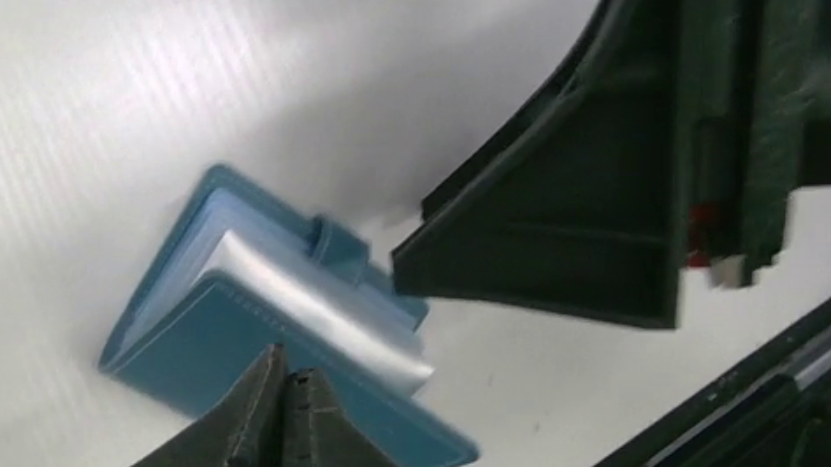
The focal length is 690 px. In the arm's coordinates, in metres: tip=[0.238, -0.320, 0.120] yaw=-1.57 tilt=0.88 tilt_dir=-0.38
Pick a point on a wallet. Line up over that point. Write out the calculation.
Wallet: pixel (248, 274)
Spot straight below the gripper: (206, 345)
Offset right in the image ≈ 0.015 m
Offset up in the image ≈ 0.020 m
Image right, in the arm's axes = (cos(yaw), sin(yaw)) = (cos(-1.57), sin(-1.57)) = (0.001, -1.000)
Image up, in the arm's axes = (-sin(yaw), cos(yaw)) = (1.000, 0.001)
Move = offset right × image right + offset up × image up = 0.015 × (0.001, -1.000) + 0.020 × (1.000, 0.001) = (0.020, -0.015) m
Target = tip + move = (0.238, -0.320) + (0.020, -0.015) = (0.258, -0.335) m
Distance to move = √(0.020² + (-0.015)²) = 0.025 m
Already lined up (within 0.02 m)? 0.025 ≥ 0.02, so no
